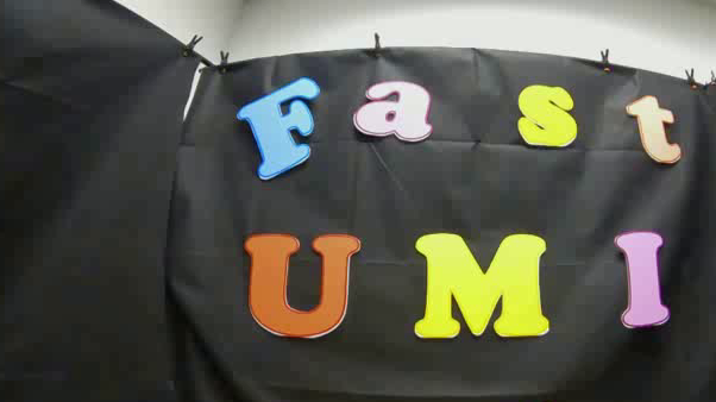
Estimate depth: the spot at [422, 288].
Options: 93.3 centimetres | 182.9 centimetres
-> 93.3 centimetres
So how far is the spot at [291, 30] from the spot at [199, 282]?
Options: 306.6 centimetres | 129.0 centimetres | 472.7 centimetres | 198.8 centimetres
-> 129.0 centimetres
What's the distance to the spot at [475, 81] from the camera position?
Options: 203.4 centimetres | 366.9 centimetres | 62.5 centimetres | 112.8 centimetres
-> 112.8 centimetres
